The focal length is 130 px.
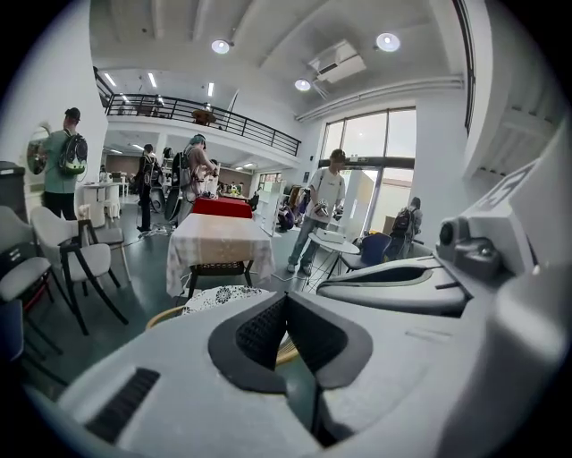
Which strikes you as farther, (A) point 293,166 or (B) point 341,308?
(A) point 293,166

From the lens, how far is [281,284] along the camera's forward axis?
152.2 cm

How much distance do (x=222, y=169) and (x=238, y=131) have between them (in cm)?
196.0

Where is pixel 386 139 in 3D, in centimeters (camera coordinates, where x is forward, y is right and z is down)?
(303.2, 298.2, -260.4)

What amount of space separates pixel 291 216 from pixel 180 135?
4353 millimetres

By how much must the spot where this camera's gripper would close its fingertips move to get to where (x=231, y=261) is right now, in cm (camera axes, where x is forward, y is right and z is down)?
(73.5, -37.4, 18.0)

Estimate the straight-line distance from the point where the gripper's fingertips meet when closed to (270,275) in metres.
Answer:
0.893

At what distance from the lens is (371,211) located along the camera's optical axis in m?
3.605

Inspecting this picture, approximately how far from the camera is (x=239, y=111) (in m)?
4.020

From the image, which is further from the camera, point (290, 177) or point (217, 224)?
point (290, 177)

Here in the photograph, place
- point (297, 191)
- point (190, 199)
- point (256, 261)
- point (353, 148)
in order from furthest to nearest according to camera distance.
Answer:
point (297, 191), point (353, 148), point (190, 199), point (256, 261)

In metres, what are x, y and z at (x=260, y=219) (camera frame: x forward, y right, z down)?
(3.759, -0.721, -0.200)

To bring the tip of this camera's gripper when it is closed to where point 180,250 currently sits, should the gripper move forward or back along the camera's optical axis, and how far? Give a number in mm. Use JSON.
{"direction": "forward", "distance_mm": 558}

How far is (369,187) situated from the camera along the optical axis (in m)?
3.153

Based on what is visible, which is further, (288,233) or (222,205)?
(288,233)

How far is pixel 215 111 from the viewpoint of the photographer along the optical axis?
369.8 cm

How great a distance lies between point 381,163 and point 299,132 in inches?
157.44

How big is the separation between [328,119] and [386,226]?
15.769 feet

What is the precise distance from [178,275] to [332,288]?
3.197ft

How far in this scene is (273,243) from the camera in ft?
8.881

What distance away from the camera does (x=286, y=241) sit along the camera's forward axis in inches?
118.85

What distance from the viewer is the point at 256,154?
4608 mm

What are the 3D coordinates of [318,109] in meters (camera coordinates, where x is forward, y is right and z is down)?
(4.230, 1.277, -4.600)

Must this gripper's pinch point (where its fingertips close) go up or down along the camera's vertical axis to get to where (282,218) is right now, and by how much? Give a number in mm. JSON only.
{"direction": "up", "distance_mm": 270}

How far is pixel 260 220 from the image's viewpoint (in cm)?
374.3

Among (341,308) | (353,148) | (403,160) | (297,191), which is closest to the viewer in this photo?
(341,308)

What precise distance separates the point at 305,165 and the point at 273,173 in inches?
65.20
